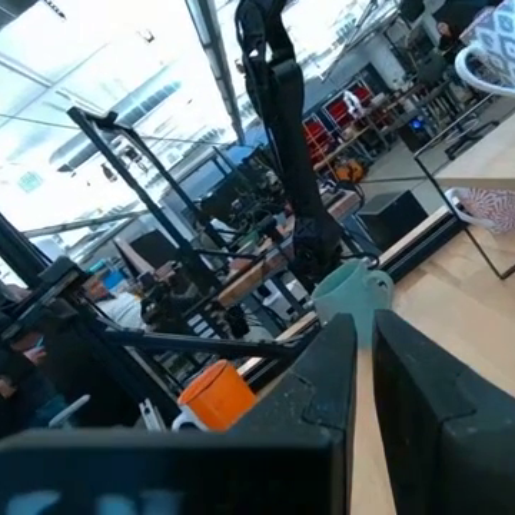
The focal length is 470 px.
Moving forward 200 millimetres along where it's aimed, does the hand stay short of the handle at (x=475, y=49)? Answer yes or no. yes
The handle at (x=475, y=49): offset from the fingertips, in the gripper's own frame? right by 146 millimetres, then up by 87 millimetres, then forward by 399 millimetres
